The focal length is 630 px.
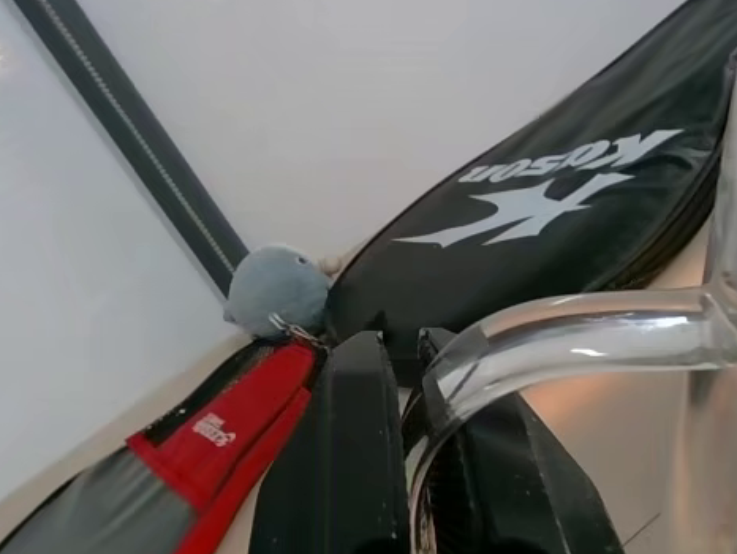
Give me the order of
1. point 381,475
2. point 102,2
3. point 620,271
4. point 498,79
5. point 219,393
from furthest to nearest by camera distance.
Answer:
point 498,79, point 102,2, point 219,393, point 620,271, point 381,475

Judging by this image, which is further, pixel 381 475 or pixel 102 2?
pixel 102 2

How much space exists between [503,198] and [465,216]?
1.08 inches

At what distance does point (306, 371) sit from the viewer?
37.2 centimetres

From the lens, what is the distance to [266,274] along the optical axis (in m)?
0.436

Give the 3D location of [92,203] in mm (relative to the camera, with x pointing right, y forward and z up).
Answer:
(-309, 695, 83)

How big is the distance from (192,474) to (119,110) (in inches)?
18.92

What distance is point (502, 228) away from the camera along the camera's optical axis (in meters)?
0.384

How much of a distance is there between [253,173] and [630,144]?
0.459m

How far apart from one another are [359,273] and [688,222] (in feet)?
0.676

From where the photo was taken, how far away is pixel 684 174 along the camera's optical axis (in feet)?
1.100

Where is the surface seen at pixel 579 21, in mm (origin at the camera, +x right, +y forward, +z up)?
(271, 831, 329)

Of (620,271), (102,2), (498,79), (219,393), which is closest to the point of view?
(620,271)

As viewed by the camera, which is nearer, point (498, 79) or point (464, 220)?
point (464, 220)

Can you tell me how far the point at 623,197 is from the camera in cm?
33.9

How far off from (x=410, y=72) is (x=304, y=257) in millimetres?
416

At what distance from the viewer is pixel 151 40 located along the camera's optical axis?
0.681 m

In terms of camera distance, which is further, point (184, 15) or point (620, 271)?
point (184, 15)

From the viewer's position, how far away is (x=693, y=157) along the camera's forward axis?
34.2 cm

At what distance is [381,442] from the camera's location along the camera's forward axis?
0.212ft

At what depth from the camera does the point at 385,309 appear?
37.8cm

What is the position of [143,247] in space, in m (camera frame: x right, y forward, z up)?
(-0.260, 0.718, 0.034)

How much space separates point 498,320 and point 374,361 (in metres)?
0.017
